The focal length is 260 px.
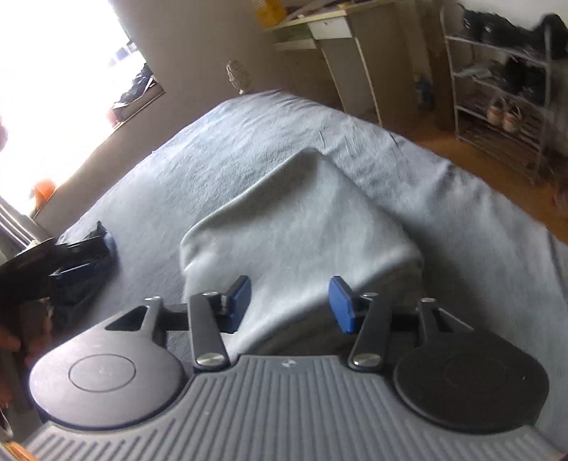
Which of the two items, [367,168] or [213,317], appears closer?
[213,317]

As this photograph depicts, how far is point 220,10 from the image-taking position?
1.180 meters

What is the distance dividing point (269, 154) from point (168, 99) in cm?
130.9

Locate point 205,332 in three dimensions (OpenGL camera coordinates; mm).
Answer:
(-24, -30, -72)

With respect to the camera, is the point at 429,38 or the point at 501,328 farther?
the point at 429,38

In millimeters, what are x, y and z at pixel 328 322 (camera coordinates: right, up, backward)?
(26, -59, -164)

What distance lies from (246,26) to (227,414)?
1.827 metres

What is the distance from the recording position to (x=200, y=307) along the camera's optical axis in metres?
0.087

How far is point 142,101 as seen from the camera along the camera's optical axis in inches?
55.99

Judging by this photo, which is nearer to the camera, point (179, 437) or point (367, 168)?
point (179, 437)

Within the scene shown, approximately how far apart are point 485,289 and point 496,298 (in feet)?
0.048

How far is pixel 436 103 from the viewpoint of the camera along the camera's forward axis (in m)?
1.043

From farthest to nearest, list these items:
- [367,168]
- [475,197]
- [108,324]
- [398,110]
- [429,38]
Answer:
1. [398,110]
2. [429,38]
3. [367,168]
4. [475,197]
5. [108,324]

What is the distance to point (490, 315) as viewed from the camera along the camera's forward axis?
17.3cm

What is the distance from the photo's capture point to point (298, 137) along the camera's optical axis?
0.515m

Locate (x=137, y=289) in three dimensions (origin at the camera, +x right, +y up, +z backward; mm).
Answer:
(-267, -104, -411)

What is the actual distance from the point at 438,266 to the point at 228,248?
207mm

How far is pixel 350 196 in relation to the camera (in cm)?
24.7

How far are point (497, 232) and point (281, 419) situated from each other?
28.3 centimetres

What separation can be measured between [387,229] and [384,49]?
1.117 meters

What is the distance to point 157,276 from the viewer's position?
1.344 ft

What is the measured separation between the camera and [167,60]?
1262 mm

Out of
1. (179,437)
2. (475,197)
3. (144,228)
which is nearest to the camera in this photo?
(179,437)
